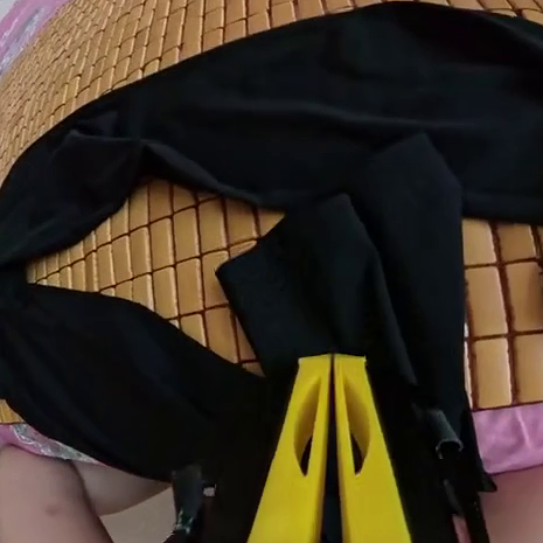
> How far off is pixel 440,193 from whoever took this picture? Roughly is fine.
7 inches.
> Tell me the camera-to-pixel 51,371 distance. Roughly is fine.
12 inches.
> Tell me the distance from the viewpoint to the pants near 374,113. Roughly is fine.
8 inches.
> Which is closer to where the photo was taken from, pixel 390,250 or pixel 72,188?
Pixel 390,250.
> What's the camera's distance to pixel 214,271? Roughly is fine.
9 inches.
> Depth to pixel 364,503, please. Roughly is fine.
2 inches.
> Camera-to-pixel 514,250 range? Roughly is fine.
6 inches.
